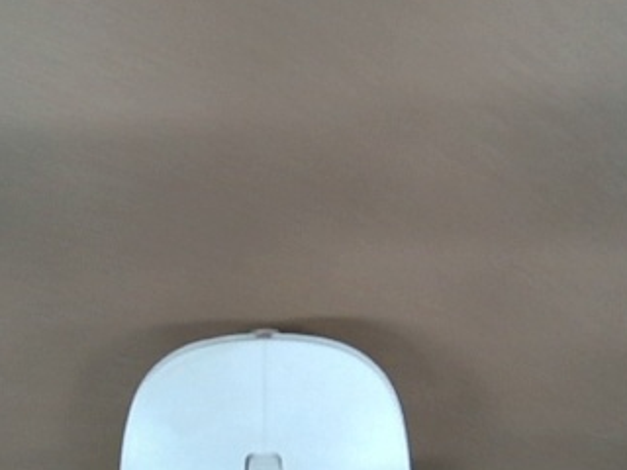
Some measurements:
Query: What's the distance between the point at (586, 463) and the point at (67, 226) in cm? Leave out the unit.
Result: 12.8
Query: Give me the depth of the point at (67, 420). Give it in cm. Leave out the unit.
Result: 17.4
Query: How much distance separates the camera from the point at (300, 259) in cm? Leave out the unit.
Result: 16.6
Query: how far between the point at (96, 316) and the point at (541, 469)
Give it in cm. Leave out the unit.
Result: 10.6
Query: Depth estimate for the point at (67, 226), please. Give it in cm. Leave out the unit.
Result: 16.7
